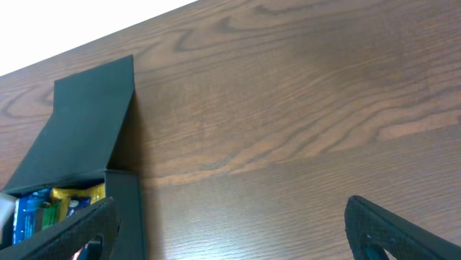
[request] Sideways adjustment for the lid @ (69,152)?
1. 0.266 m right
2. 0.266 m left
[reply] 2.
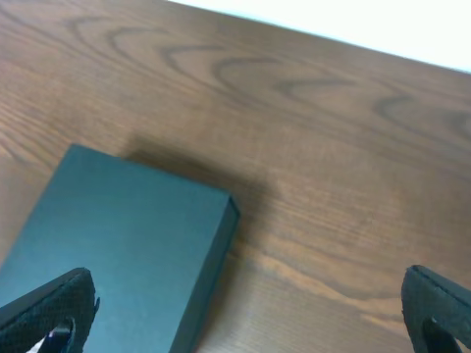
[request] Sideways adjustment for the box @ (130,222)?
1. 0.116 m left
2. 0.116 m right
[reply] 1.
